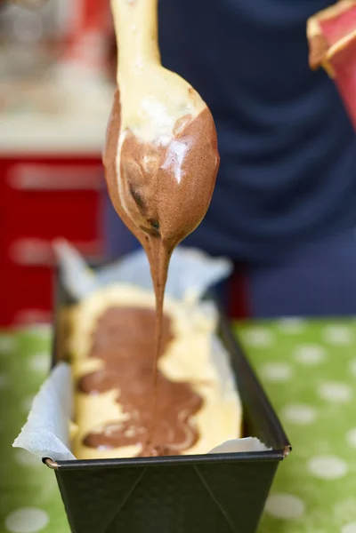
### From this photo, how wide is the chocolate batter swirl at 136,385?
5.5 centimetres

### I'd like the distance from the camera to the chocolate batter swirl at 136,385.
60.8 centimetres

